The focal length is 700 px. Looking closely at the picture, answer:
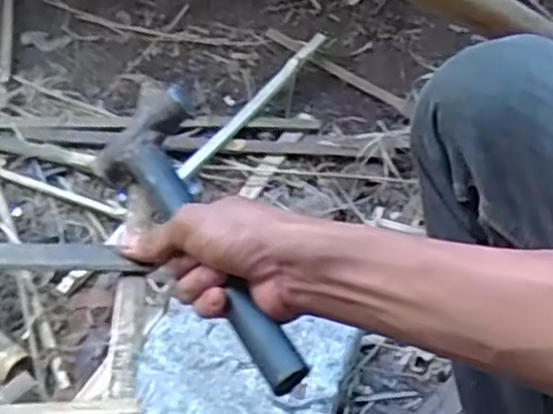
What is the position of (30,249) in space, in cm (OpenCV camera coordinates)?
(-15.5, 2.7, 45.4)

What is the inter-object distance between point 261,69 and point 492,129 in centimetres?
73.1

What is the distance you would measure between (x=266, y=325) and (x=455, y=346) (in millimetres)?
110

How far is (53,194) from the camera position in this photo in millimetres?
892

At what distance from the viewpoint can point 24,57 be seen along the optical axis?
41.65 inches

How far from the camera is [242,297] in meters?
0.420

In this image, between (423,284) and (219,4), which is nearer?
(423,284)

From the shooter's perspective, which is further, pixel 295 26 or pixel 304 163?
pixel 295 26

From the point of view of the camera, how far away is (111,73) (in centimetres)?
105.5

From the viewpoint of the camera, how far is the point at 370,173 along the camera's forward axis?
0.909 metres

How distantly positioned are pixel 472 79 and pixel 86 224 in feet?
1.952

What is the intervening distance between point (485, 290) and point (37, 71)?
0.837m

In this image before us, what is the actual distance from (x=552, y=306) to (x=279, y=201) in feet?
1.887

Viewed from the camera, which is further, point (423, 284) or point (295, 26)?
point (295, 26)

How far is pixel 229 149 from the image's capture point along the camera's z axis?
942 mm

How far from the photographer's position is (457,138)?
1.295 feet

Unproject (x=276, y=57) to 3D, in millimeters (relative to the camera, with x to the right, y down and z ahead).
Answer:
(0, -228, 1069)

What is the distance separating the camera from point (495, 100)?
0.378 metres

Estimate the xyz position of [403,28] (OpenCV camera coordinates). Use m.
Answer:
(0.202, -0.284, 1.106)

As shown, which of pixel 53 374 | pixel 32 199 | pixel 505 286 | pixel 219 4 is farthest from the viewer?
pixel 219 4

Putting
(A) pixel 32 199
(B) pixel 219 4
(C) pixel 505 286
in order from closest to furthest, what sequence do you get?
(C) pixel 505 286 → (A) pixel 32 199 → (B) pixel 219 4

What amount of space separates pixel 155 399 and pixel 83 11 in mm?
686

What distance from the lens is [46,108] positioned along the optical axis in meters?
0.979
